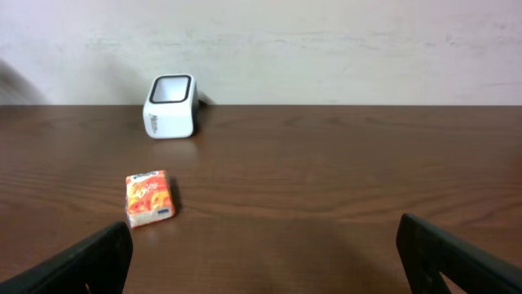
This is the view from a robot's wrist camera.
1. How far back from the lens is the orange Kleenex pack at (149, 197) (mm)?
316 mm
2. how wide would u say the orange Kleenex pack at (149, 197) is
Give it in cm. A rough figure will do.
5 cm
